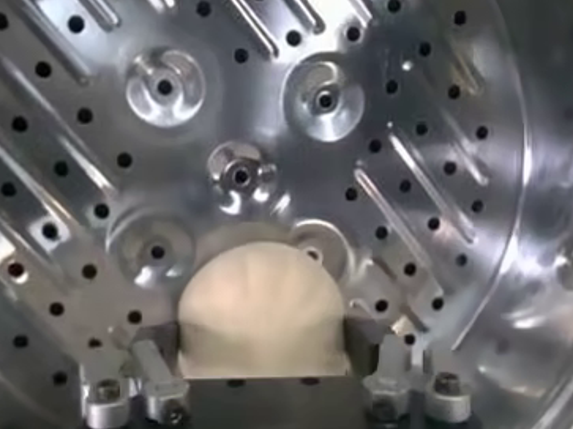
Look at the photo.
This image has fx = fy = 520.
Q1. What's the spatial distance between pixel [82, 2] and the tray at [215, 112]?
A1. 0.070m

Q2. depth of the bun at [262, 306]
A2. 0.225m

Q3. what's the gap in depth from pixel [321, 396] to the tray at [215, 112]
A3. 0.064m

